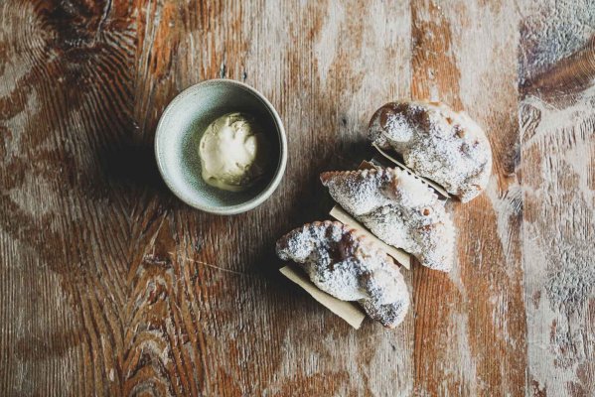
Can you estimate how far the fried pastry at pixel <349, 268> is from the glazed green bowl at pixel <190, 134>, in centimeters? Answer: 17.5 centimeters
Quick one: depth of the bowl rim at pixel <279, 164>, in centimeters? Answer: 68.8 centimeters
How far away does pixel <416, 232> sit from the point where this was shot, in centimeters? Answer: 70.0 centimeters
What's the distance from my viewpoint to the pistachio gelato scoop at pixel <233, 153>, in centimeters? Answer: 70.8 centimeters
